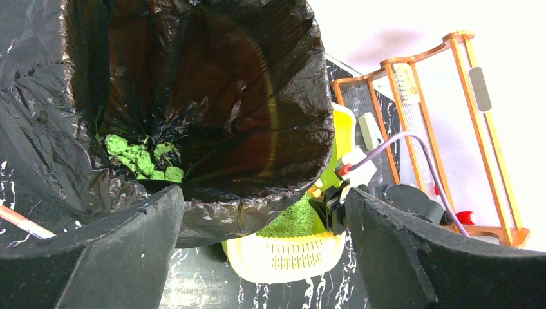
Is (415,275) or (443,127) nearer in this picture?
(415,275)

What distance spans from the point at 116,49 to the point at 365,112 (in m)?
0.72

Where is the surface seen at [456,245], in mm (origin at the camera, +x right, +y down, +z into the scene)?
(49, 23, 71)

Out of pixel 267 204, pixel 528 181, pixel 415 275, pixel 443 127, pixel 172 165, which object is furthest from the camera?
pixel 443 127

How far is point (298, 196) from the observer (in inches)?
10.42

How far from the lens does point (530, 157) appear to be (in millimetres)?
697

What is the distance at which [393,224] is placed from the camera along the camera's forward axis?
93 millimetres

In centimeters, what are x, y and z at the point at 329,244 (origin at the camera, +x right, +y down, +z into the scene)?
(12.4, 17.7, 56.4)

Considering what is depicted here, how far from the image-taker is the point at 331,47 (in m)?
0.79

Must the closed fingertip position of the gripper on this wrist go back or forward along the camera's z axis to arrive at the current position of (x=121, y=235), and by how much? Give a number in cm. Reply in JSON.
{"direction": "back", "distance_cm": 6.4}

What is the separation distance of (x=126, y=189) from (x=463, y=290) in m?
0.18

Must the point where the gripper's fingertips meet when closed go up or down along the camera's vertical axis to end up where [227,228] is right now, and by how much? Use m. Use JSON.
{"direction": "down", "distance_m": 0.039}

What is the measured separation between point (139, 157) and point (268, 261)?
27.5 cm

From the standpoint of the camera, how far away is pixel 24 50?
0.18 metres

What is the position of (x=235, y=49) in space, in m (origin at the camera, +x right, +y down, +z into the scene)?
(-0.044, -0.148, 0.383)

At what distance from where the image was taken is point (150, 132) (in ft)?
1.47

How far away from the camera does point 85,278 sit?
2.70 inches

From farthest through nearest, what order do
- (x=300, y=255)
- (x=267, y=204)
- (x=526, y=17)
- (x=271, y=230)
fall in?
1. (x=526, y=17)
2. (x=271, y=230)
3. (x=300, y=255)
4. (x=267, y=204)

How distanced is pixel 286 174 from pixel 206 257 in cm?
28.9

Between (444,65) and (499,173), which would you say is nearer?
(499,173)

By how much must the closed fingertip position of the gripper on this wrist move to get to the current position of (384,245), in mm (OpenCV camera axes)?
(44, 14, -50)

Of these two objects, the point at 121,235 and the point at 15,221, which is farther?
the point at 15,221

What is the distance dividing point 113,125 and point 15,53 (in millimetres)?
228

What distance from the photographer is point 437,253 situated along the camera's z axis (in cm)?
6.9

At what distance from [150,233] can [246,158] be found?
0.928 feet

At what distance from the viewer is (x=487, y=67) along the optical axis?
0.81 meters

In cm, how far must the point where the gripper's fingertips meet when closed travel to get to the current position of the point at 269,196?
9.5
